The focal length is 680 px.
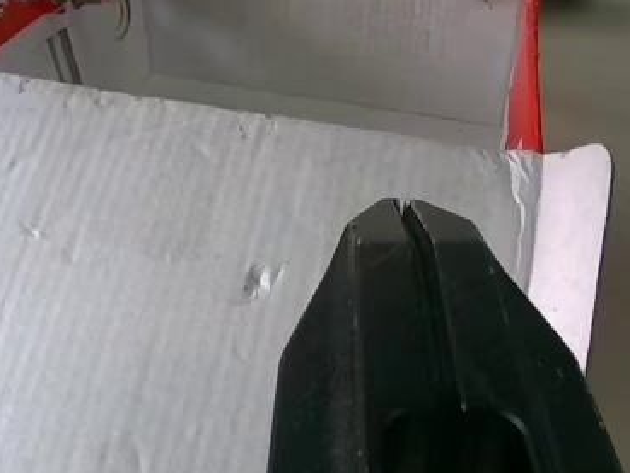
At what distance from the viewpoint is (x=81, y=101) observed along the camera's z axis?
15.5cm

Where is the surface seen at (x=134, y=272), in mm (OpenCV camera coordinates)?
(-35, 7, 134)

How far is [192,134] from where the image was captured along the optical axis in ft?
0.483

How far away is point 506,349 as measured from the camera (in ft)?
0.206

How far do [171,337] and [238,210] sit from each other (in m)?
0.029

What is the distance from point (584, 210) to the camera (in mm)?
127

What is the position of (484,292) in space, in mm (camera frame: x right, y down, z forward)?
(17, 6, 68)

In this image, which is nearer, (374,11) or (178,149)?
(178,149)

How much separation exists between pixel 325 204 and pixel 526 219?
0.134ft

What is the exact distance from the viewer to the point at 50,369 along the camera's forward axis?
0.127 m

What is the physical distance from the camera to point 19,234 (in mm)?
142

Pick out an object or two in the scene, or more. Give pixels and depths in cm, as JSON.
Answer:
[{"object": "lid", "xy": [58, 344], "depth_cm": 12.9}]

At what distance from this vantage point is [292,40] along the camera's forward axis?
0.297m

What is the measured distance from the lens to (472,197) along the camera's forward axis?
0.135m

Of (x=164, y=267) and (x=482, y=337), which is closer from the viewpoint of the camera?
(x=482, y=337)

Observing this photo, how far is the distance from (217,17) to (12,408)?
216mm

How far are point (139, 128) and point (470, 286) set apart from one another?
10.2 centimetres

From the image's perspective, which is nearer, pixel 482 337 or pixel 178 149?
pixel 482 337
